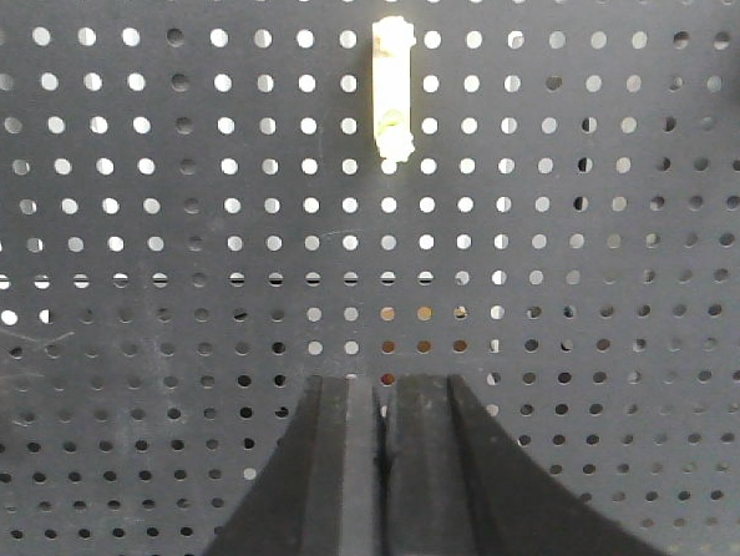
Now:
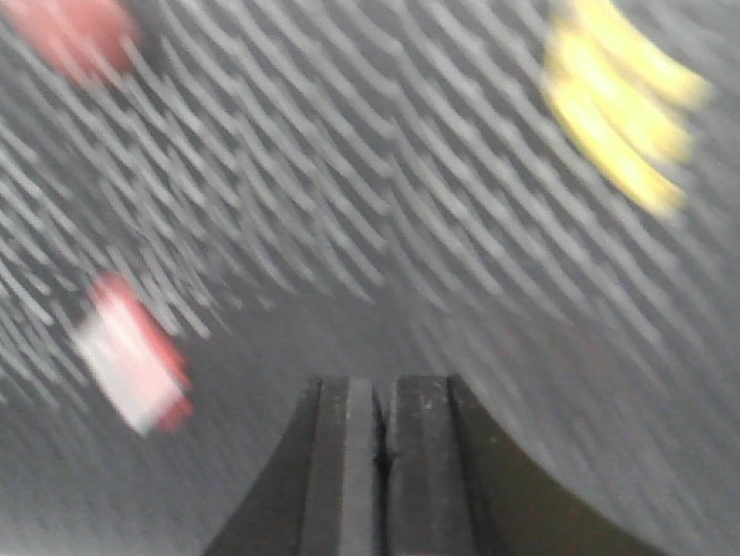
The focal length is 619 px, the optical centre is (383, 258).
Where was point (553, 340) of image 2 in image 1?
[387, 344]
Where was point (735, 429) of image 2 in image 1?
[557, 410]
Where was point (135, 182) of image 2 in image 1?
out of view
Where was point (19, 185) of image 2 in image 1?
out of view
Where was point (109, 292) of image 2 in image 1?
out of view
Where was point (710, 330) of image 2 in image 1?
[527, 322]
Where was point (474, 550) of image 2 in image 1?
on the gripper
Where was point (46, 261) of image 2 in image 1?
out of view
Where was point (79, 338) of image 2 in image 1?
out of view
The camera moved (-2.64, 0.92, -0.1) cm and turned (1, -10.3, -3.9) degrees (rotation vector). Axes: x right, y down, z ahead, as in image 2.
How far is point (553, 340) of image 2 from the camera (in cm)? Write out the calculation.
In image 1: (387, 344)
Lens distortion: small
Without the rotation = (387, 344) rotated by (-1, 10.3, 3.9) degrees = (493, 361)
Shift in x = 493 - 553 = -60 px
Pixels from centre = 493 - 383 = 110 px
Depth = (focal length · move right - pixels from centre · move ahead) / shift = (619 · (-2.64) - 110 · (-0.1)) / (-60) = (-1634.16 - (-11)) / (-60) = -1623.16 / (-60) = 27.1 cm
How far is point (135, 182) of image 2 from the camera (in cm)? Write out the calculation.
In image 1: out of view, so can't triangulate
Depth by eye ≈ 28.3 cm
